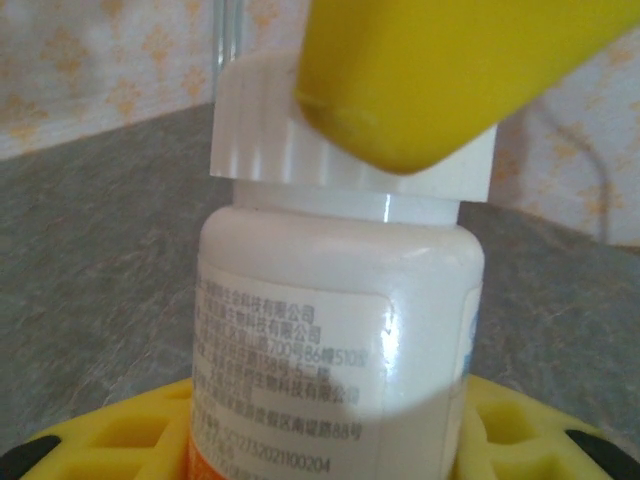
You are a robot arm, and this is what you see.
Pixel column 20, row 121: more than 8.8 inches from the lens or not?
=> Yes.
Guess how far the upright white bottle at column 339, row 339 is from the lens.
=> 4.8 centimetres.
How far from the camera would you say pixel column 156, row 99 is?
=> 59.6 centimetres.
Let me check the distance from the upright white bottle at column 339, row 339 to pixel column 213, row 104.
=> 71.3 centimetres.
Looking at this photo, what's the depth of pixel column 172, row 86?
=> 61.6 centimetres.
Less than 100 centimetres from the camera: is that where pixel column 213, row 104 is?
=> Yes.
